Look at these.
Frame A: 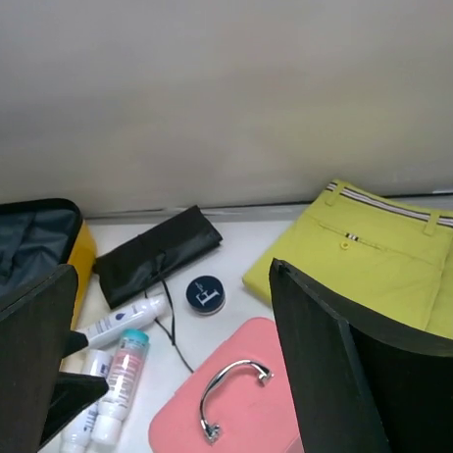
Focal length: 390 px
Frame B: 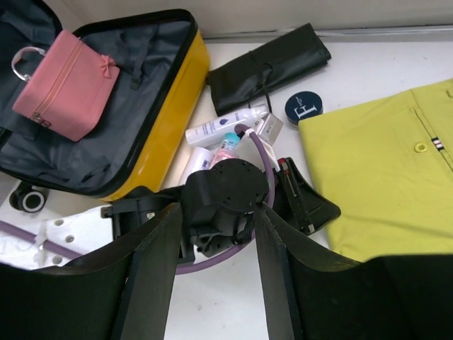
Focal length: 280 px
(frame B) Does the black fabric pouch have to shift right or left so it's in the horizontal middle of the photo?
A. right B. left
B

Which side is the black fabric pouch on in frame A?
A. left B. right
A

